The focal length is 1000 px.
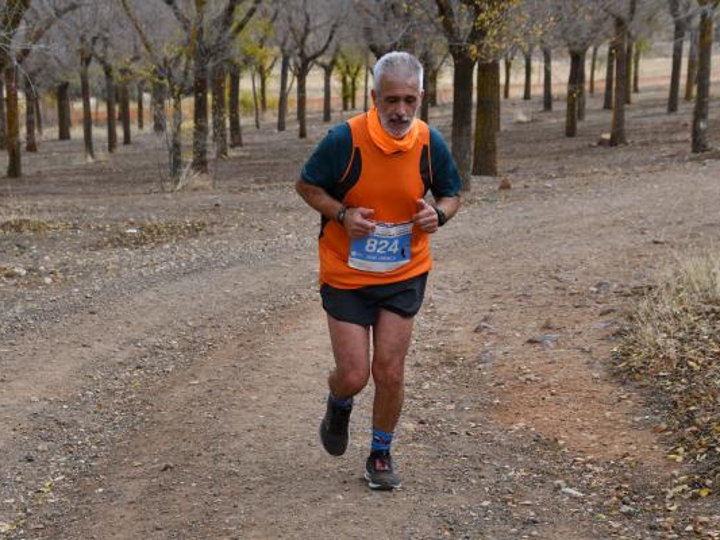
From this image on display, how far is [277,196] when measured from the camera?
57.3 ft

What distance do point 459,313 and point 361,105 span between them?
208 feet

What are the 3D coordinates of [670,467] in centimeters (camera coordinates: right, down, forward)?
(157, 100, 505)

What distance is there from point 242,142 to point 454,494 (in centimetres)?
3230

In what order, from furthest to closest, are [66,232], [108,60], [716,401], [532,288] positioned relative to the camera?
[108,60] > [66,232] > [532,288] > [716,401]

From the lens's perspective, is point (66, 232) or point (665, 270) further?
point (66, 232)

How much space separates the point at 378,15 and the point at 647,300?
18.8 metres

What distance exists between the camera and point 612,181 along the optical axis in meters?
16.3

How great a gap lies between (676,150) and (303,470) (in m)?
18.7

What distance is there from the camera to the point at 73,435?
5.87 metres

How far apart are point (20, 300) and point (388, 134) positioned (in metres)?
6.24

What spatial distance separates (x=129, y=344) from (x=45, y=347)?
0.62 m

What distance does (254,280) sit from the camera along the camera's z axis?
392 inches

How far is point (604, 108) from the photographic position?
41.2m

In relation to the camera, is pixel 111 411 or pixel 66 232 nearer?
pixel 111 411

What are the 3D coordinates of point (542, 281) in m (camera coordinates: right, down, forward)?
(1.69, 0.11, 9.31)

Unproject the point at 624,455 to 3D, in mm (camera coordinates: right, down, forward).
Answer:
(1402, 983, 5296)

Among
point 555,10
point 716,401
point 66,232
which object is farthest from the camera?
point 555,10

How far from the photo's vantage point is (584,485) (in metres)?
4.93

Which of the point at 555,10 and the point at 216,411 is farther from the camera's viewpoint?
the point at 555,10

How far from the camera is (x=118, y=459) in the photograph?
5.42 meters

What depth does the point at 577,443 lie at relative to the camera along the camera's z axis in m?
5.52

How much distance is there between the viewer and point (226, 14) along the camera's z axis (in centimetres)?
2026
